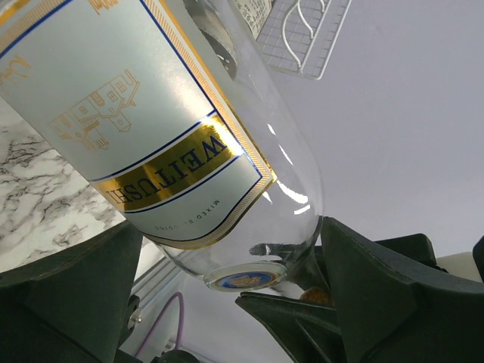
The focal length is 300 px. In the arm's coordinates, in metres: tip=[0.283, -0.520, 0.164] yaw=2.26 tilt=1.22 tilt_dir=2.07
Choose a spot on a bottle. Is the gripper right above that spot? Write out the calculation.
Bottle: at (195, 150)
Going straight down, the gripper lands at: (5, 143)
Offset right in the image ≈ -0.006 m, ignoring height (the point only appears right of the landing spot because of the viewpoint)
Offset up in the image ≈ 0.066 m, ignoring height (the point only appears below the landing spot because of the viewpoint)
Image right, in the arm's axes = (cos(yaw), sin(yaw)) = (cos(2.26), sin(2.26)) = (-0.636, 0.772)
Image up, in the arm's axes = (-sin(yaw), cos(yaw)) = (-0.772, -0.636)
Move = offset right * image right + offset up * image up = -0.006 * (-0.636, 0.772) + 0.066 * (-0.772, -0.636) = (-0.047, -0.047) m
New position = tip + move = (0.283, -0.520) + (-0.047, -0.047) = (0.236, -0.567) m
Distance to move = sqrt((-0.047)^2 + (-0.047)^2) = 0.066 m
Lined up (within 0.02 m)? 0.066 >= 0.02, so no
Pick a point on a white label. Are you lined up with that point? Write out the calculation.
White label: at (108, 79)
Going straight down, the gripper lands at: (5, 143)
Offset right in the image ≈ -0.006 m, ignoring height (the point only appears right of the landing spot because of the viewpoint)
Offset up in the image ≈ 0.087 m
Image right, in the arm's axes = (cos(yaw), sin(yaw)) = (cos(2.26), sin(2.26)) = (-0.636, 0.772)
Image up, in the arm's axes = (-sin(yaw), cos(yaw)) = (-0.772, -0.636)
Move = offset right * image right + offset up * image up = -0.006 * (-0.636, 0.772) + 0.087 * (-0.772, -0.636) = (-0.063, -0.060) m
New position = tip + move = (0.283, -0.520) + (-0.063, -0.060) = (0.220, -0.580) m
Distance to move = sqrt((-0.063)^2 + (-0.060)^2) = 0.087 m
Lined up (within 0.02 m)? 0.087 >= 0.02, so no
